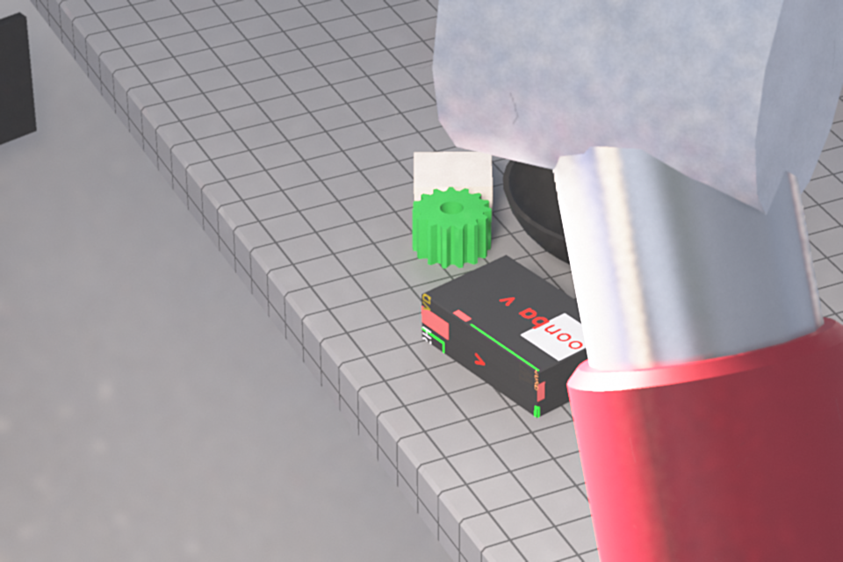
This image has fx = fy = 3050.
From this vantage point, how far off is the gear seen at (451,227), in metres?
1.54 m.
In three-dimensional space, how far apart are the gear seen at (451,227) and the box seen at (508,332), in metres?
0.10 m.
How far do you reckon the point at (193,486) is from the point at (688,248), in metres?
2.21 m.
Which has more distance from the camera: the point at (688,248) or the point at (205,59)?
The point at (205,59).
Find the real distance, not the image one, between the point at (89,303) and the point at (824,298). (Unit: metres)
1.65 m.
